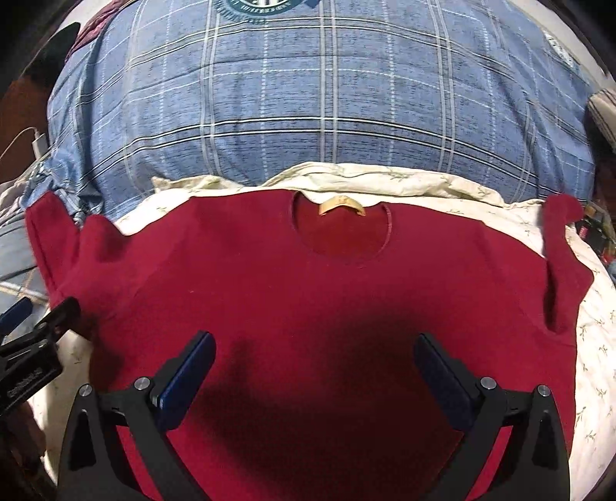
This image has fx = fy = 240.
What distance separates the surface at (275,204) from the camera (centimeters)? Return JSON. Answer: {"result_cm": 23.1}
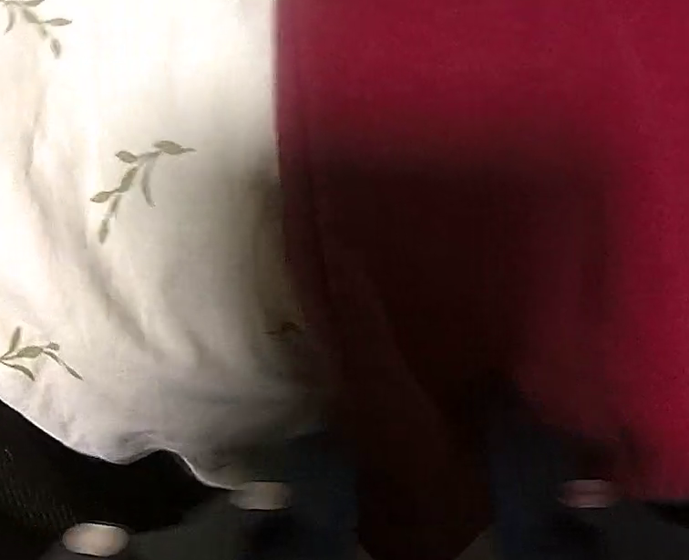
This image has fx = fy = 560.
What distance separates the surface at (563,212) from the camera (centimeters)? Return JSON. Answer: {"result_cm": 11.7}
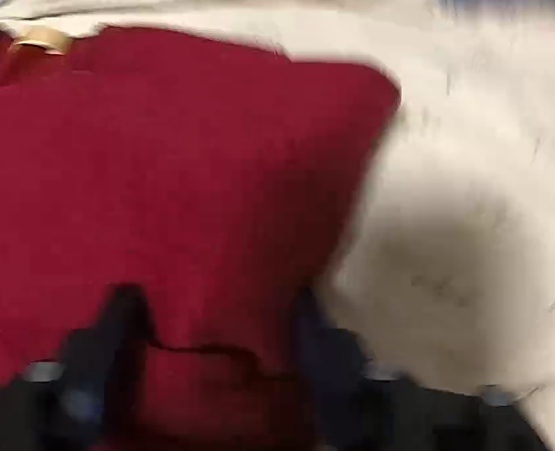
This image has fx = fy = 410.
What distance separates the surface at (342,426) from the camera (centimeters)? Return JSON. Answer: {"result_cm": 7.3}
